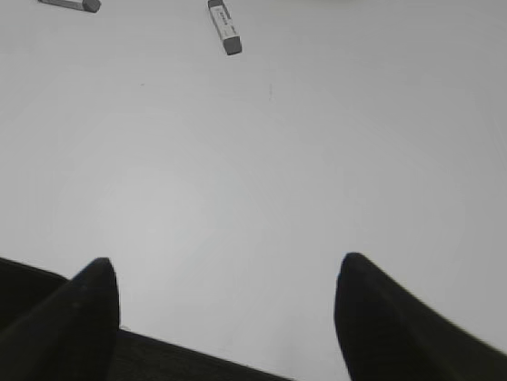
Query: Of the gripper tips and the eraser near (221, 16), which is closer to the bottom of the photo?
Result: the gripper tips
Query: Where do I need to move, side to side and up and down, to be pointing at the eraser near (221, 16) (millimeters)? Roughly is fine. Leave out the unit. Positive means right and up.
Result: -1, +54
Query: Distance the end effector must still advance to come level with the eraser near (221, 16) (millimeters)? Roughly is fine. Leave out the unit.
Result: 367
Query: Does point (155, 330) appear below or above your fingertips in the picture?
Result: below
